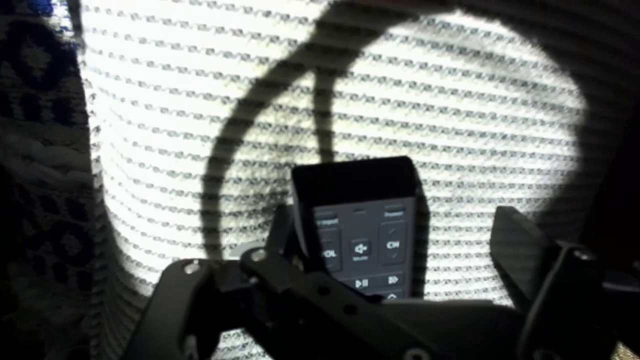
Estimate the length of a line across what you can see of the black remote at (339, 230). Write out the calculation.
Physical size ≈ 4.7 cm
Opposite edges: (297, 232), (415, 227)
Size in the image = √((415 − 297)² + (232 − 227)²) = 118 px
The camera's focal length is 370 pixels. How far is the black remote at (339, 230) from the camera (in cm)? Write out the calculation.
Distance = focal length × physical size ÷ size in the image = 370 × 4.7 ÷ 118 = 14.7 cm
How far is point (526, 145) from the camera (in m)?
0.164
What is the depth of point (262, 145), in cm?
13.7
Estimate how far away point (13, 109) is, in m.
0.240
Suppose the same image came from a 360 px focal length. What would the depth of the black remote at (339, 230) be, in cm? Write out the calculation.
Distance = focal length × physical size ÷ size in the image = 360 × 4.7 ÷ 118 = 14.3 cm
